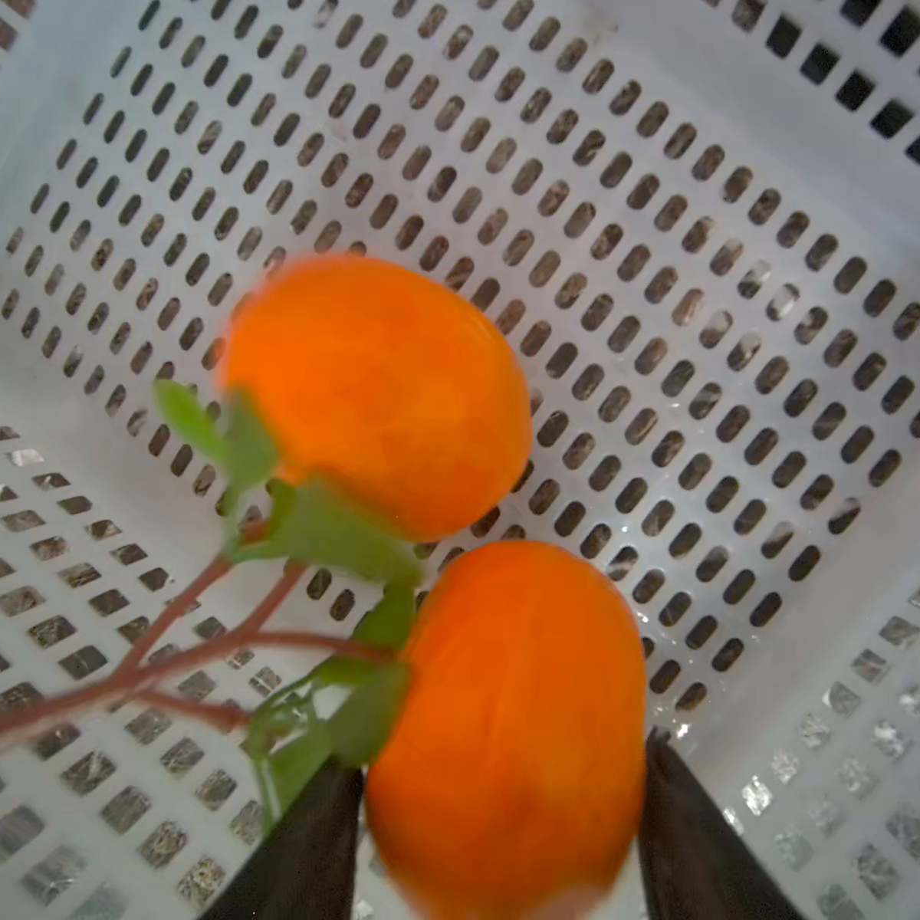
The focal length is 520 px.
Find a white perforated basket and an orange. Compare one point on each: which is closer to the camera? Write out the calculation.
White perforated basket: pixel (873, 340), depth ≈ 14.3 cm
Orange: pixel (510, 768), depth ≈ 7.8 cm
Depths: 7.8 < 14.3
Answer: orange
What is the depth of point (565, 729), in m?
0.081
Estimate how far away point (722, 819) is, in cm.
7.3
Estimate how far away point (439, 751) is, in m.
0.081
